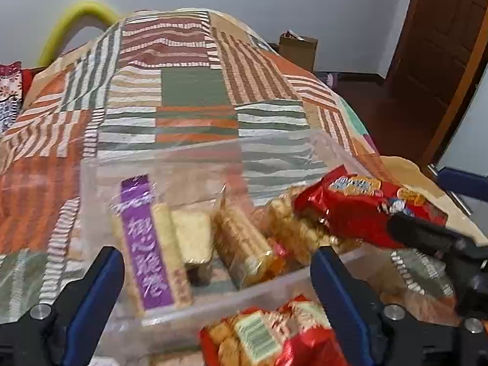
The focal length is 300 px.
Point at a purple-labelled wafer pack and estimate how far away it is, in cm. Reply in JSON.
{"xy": [147, 243], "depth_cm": 19.6}
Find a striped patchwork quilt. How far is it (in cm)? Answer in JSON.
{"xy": [189, 86], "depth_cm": 48.8}
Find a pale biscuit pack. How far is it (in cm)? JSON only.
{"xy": [191, 231], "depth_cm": 24.0}
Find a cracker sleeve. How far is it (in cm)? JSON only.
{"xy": [243, 243], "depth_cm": 23.3}
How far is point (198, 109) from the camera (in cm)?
45.1
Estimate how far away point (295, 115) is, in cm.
47.1
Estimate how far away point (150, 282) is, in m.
0.191
